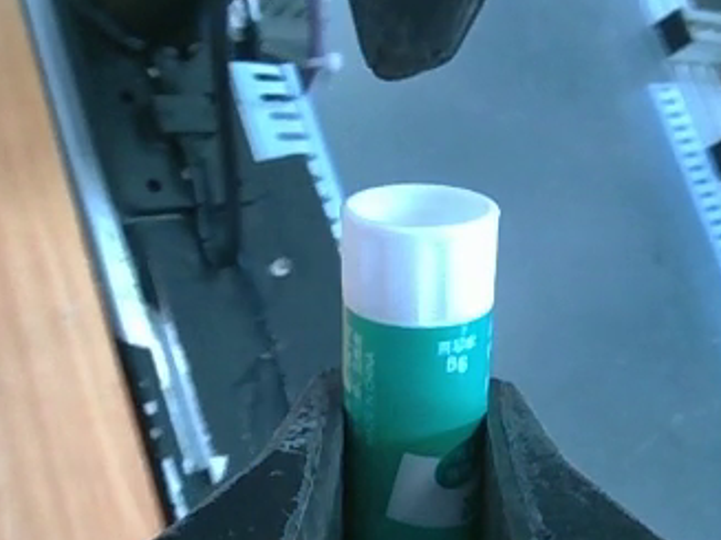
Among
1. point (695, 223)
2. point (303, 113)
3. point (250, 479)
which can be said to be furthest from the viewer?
point (695, 223)

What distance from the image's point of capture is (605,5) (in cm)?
70.6

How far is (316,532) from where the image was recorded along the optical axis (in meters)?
0.092

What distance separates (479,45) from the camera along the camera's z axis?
58.6cm

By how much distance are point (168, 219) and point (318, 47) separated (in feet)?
0.457

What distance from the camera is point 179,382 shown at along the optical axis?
37.9cm

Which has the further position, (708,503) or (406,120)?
(708,503)

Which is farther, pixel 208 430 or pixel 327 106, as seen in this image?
pixel 327 106

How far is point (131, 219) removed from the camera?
15.38 inches

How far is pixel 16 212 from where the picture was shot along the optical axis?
364 millimetres

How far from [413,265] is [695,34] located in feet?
2.284

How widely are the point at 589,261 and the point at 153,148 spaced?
0.287 meters

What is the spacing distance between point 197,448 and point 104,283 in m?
0.073

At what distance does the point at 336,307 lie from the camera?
0.436 m

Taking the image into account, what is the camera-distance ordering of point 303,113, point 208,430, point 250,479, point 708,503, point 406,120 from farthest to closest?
point 708,503
point 406,120
point 303,113
point 208,430
point 250,479

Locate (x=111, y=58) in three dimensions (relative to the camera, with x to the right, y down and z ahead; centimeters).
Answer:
(-10.3, -8.8, 40.5)

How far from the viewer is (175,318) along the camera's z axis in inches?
15.23

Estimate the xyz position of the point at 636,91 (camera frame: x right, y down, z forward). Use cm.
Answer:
(20.2, -13.0, 68.6)

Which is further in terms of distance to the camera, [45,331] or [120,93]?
[120,93]

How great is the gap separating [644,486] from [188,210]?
0.992 ft

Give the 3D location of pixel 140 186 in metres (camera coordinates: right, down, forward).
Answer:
(-0.088, -0.034, 0.393)

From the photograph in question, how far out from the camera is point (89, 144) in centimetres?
39.2

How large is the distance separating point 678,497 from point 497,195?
0.205 m
